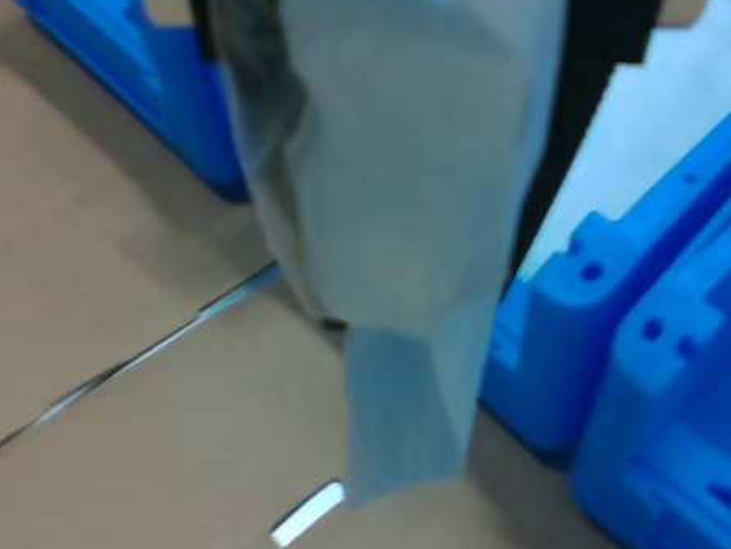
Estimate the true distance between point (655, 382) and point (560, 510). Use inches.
3.9 in

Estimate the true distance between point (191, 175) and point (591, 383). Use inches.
7.5 in

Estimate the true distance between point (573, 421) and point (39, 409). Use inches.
6.6 in

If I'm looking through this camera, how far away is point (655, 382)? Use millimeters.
222 mm

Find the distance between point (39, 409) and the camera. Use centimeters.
32.3 cm

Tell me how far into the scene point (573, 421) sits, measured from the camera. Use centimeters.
28.6 cm

